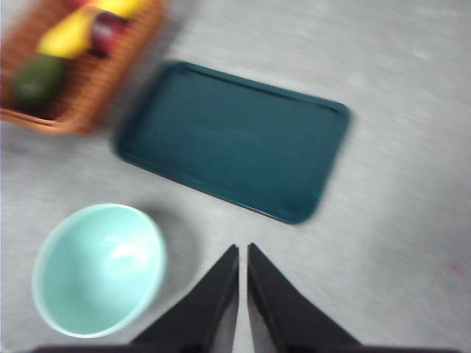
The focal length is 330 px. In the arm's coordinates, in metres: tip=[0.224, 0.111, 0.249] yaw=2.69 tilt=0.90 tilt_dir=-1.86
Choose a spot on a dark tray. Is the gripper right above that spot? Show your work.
Dark tray: pixel (232, 140)
Where the gripper would land: (286, 321)
Offset right in the image ≈ -0.053 m
Offset up in the image ≈ 0.202 m
Image right, in the arm's axes = (cos(yaw), sin(yaw)) = (cos(2.69), sin(2.69)) = (-0.900, 0.436)
Image up, in the arm's axes = (-sin(yaw), cos(yaw)) = (-0.436, -0.900)
Move = offset right × image right + offset up × image up = -0.053 × (-0.900, 0.436) + 0.202 × (-0.436, -0.900) = (-0.040, -0.205) m
New position = tip + move = (0.224, 0.111) + (-0.040, -0.205) = (0.184, -0.094) m
Distance to move = √((-0.040)² + (-0.205)²) = 0.209 m
Lined up (within 0.02 m)? 0.209 ≥ 0.02, so no
